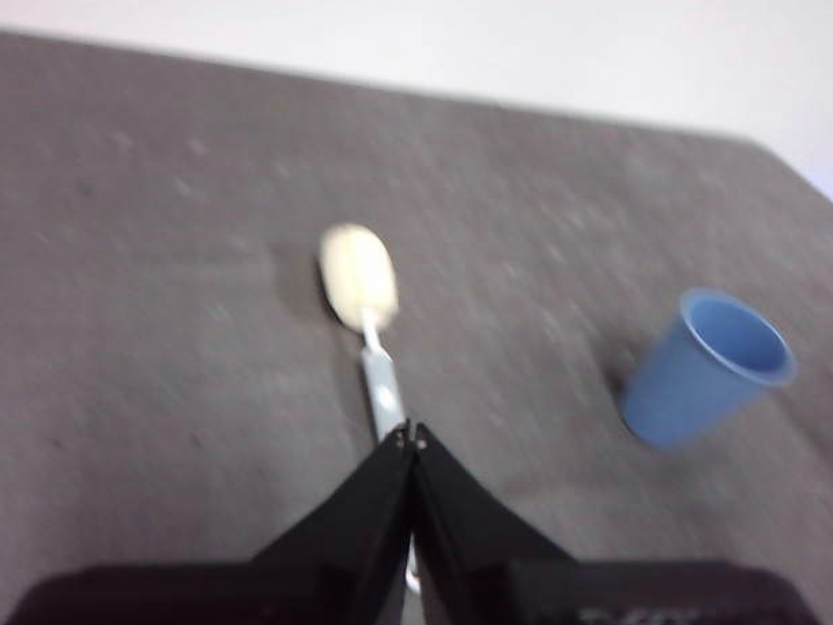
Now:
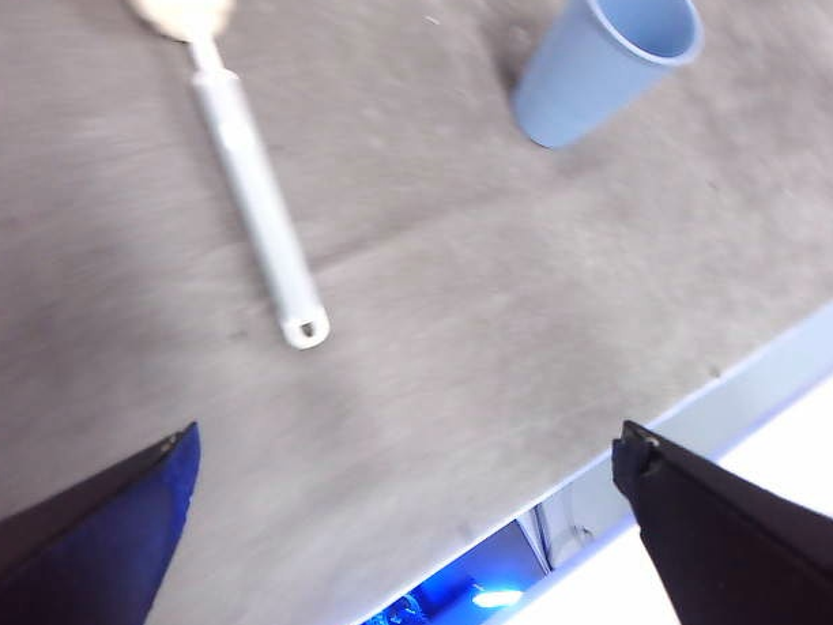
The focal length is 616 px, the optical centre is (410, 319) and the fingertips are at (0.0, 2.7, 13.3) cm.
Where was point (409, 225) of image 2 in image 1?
[520, 493]
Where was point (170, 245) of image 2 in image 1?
[318, 478]
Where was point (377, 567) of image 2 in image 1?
out of view
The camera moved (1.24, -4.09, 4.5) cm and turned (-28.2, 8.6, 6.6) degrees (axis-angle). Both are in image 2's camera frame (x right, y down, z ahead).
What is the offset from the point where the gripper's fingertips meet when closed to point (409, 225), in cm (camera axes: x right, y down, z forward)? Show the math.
Same point in image 1: (520, 493)
Lens distortion: small
Corrected for the turn = (520, 493) rotated by (28.2, -8.6, -6.6) degrees = (425, 175)
Disparity in y = 175 - 225 = -50 px
Pixels from centre = 175 - 319 = -144 px
Depth = (focal length * move down - pixels from centre * move ahead) / disparity = (616 * (-4.09) - (-144) * 4.5) / (-50) = (-2519.44 - (-648)) / (-50) = -1871.44 / (-50) = 37.4 cm
Right of the camera = (x - centre x) * depth / focal length = (409 - 410) * 37.4 / 616 = -0.1 cm
Down from the camera = (y - centre y) * depth / focal length = (225 - 319) * 37.4 / 616 = -5.7 cm
From the fingertips = (right, down, depth) - fingertips = (-0.1, -5.7, 37.4) - (0.0, 2.7, 13.3) = (-0.1, -8.4, 24.1) cm
Between the fingers? no
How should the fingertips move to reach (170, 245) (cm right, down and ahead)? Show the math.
Same point in image 1: (318, 478)
Lens distortion: small
Corrected for the turn = (318, 478) rotated by (28.2, -8.6, -6.6) degrees = (222, 184)
Disparity in y = 184 - 245 = -61 px
Pixels from centre = 184 - 319 = -135 px
Depth = (focal length * move down - pixels from centre * move ahead) / disparity = (616 * (-4.09) - (-135) * 4.5) / (-61) = (-2519.44 - (-607.5)) / (-61) = -1911.94 / (-61) = 31.3 cm
Right of the camera = (x - centre x) * depth / focal length = (170 - 410) * 31.3 / 616 = -12.2 cm
Down from the camera = (y - centre y) * depth / focal length = (245 - 319) * 31.3 / 616 = -3.8 cm
From the fingertips = (right, down, depth) - fingertips = (-12.2, -3.8, 31.3) - (0.0, 2.7, 13.3) = (-12.2, -6.5, 18.0) cm
Between the fingers? no
